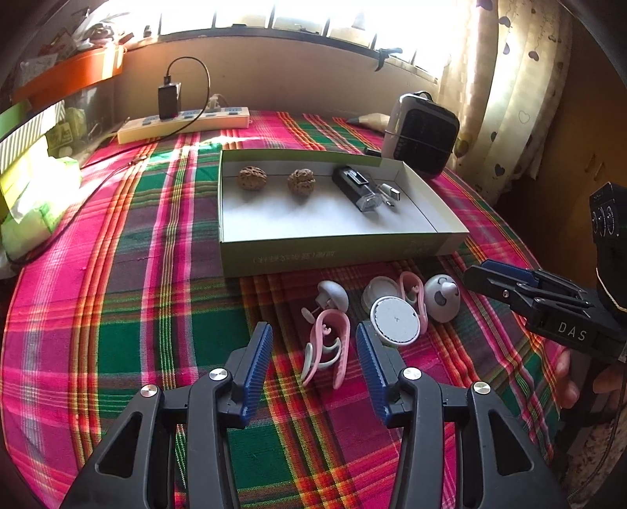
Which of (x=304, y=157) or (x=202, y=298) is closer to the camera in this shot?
(x=202, y=298)

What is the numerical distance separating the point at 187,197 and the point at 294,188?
112 millimetres

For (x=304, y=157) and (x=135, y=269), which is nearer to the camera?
(x=135, y=269)

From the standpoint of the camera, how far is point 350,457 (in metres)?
0.105

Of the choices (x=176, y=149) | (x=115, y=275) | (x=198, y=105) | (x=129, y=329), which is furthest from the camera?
(x=198, y=105)

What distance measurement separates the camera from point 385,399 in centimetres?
6.9

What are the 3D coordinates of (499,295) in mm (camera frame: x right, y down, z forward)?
(128, 20, 129)

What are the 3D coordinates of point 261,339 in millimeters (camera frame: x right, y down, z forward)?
(-23, 32, 101)

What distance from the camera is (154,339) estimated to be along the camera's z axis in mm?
126

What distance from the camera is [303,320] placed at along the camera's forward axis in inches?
6.28

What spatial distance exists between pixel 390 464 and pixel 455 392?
81mm

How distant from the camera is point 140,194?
21.0 cm

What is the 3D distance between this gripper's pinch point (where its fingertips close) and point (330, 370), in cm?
3.3

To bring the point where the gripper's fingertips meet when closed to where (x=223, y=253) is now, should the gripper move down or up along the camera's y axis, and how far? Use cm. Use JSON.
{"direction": "up", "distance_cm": 4.3}

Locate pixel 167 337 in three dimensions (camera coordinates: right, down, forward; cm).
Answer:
(-9.3, 4.6, 12.9)

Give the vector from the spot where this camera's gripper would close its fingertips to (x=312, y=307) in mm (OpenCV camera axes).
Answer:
(0, -6, 36)

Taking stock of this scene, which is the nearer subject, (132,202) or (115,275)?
(115,275)

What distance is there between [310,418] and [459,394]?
0.279ft

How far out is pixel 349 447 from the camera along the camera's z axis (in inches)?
4.28

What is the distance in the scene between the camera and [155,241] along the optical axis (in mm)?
175

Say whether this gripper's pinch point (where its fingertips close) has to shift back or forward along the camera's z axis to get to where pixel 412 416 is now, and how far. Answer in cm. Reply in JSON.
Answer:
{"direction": "back", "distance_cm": 7.3}

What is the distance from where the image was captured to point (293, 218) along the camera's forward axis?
0.223m

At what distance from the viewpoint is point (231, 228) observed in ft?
0.648

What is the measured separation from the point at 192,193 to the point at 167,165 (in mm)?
92

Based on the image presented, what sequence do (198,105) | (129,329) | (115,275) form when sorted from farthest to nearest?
1. (198,105)
2. (115,275)
3. (129,329)

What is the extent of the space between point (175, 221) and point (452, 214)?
0.287 metres

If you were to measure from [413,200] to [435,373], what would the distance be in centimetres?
22.5
